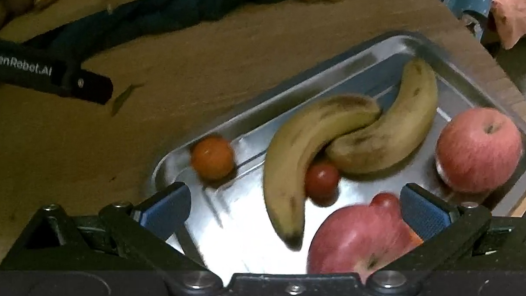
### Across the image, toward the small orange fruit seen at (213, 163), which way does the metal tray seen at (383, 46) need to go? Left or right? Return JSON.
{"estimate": "left"}

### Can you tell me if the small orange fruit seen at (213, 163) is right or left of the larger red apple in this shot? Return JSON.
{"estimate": "left"}

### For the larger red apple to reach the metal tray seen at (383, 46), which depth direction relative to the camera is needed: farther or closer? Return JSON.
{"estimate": "farther"}

